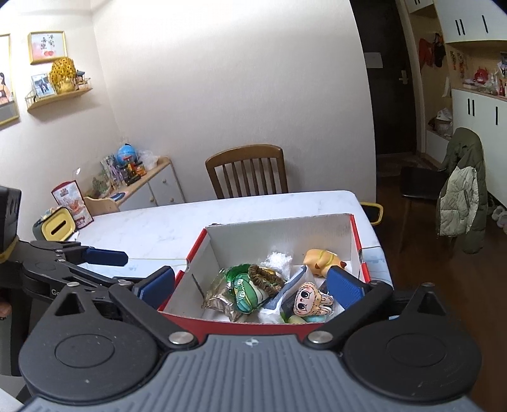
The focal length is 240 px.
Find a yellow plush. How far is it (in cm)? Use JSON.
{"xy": [319, 260], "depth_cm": 39.1}
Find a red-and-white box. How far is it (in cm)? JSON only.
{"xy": [221, 246], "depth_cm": 47.1}
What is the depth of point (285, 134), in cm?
129.8
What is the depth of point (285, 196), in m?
0.724
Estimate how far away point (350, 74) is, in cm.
105.1
